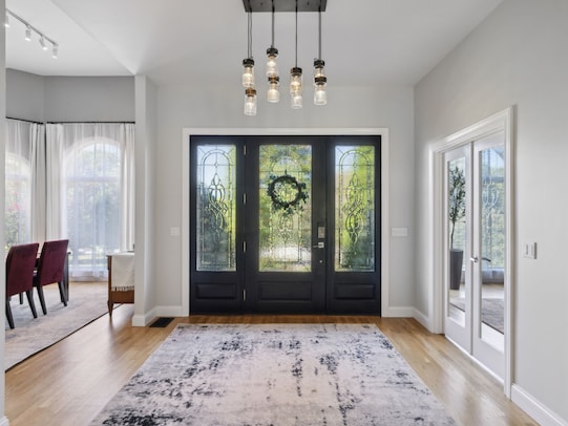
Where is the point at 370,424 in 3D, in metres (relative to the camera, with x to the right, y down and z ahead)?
(0.54, 1.32, 2.31)

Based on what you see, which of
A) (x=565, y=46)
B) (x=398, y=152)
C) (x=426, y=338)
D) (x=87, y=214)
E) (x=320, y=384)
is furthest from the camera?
(x=87, y=214)

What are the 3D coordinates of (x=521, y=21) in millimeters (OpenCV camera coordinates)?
(1670, -1348, 2608)

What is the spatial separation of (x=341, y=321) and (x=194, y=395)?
89.3 inches

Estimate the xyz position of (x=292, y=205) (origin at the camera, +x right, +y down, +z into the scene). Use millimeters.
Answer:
(109, -101, 4762)

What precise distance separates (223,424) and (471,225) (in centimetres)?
262

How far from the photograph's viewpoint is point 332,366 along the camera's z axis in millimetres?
3184

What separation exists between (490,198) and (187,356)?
2996 mm

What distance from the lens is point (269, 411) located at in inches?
97.0

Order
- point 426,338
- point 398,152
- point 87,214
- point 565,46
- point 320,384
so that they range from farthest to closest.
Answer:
point 87,214
point 398,152
point 426,338
point 320,384
point 565,46

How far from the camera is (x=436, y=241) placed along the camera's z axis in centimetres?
408

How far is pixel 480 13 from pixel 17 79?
6826 millimetres

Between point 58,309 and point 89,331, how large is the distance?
1.16m

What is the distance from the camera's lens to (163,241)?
4701 mm

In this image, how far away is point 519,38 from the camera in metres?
2.63

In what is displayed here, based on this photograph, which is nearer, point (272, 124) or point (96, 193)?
point (272, 124)

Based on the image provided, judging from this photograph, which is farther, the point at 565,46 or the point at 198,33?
the point at 198,33

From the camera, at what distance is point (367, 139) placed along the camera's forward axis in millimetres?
4753

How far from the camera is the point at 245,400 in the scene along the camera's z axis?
103 inches

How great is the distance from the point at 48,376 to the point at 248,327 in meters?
1.94

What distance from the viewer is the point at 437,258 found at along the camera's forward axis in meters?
4.07

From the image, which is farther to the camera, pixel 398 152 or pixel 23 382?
pixel 398 152

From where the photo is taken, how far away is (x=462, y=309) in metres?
3.64
